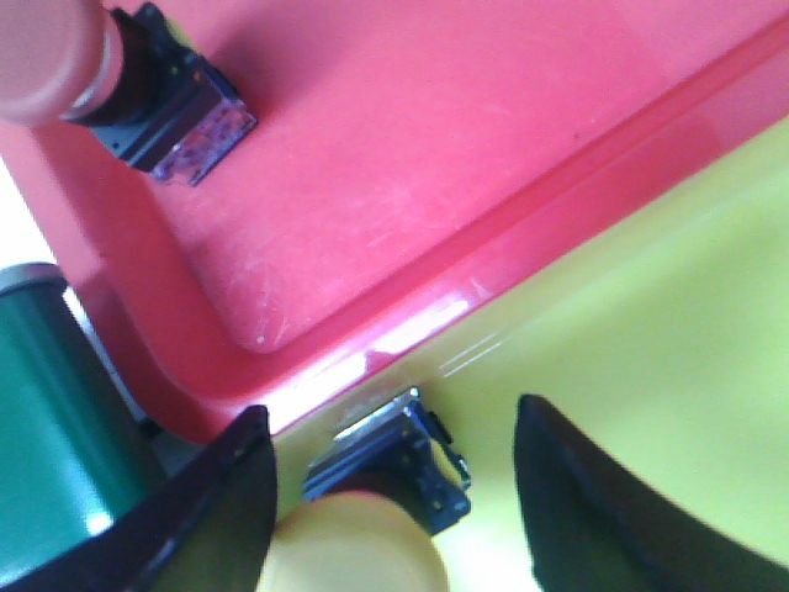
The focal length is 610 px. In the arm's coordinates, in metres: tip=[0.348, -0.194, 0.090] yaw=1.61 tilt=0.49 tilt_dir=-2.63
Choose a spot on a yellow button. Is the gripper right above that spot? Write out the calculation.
Yellow button: at (371, 532)
Where the gripper would land: (461, 399)
Offset right in the picture ≈ -0.005 m
Offset up in the picture ≈ -0.013 m
Picture right, in the arm's axes = (cos(yaw), sin(yaw)) = (cos(1.61), sin(1.61)) = (-0.039, 0.999)
Picture up, in the arm's axes = (-sin(yaw), cos(yaw)) = (-0.999, -0.039)
Move = offset right × picture right + offset up × picture up = -0.005 × (-0.039, 0.999) + (-0.013) × (-0.999, -0.039) = (0.013, -0.004) m
Target = tip + move = (0.348, -0.194) + (0.013, -0.004) = (0.361, -0.198) m
Distance to move = √(0.013² + (-0.004)²) = 0.014 m
Lined up (within 0.02 m)? 0.014 < 0.02, so yes
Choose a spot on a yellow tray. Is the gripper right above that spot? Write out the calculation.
Yellow tray: at (641, 321)
Where the gripper would land: (461, 399)
Offset right in the picture ≈ 0.053 m
Offset up in the picture ≈ 0.023 m
Picture right, in the arm's axes = (cos(yaw), sin(yaw)) = (cos(1.61), sin(1.61)) = (-0.039, 0.999)
Picture up, in the arm's axes = (-sin(yaw), cos(yaw)) = (-0.999, -0.039)
Move = offset right × picture right + offset up × picture up = 0.053 × (-0.039, 0.999) + 0.023 × (-0.999, -0.039) = (-0.025, 0.052) m
Target = tip + move = (0.348, -0.194) + (-0.025, 0.052) = (0.323, -0.142) m
Distance to move = √((-0.025)² + 0.052²) = 0.058 m
Lined up (within 0.02 m)? 0.058 ≥ 0.02, so no
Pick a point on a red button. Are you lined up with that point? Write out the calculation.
Red button: at (117, 74)
Where the gripper would land: (461, 399)
Offset right in the picture ≈ -0.068 m
Offset up in the picture ≈ 0.084 m
Picture right, in the arm's axes = (cos(yaw), sin(yaw)) = (cos(1.61), sin(1.61)) = (-0.039, 0.999)
Picture up, in the arm's axes = (-sin(yaw), cos(yaw)) = (-0.999, -0.039)
Move = offset right × picture right + offset up × picture up = -0.068 × (-0.039, 0.999) + 0.084 × (-0.999, -0.039) = (-0.081, -0.071) m
Target = tip + move = (0.348, -0.194) + (-0.081, -0.071) = (0.267, -0.265) m
Distance to move = √((-0.081)² + (-0.071)²) = 0.108 m
Lined up (within 0.02 m)? 0.108 ≥ 0.02, so no
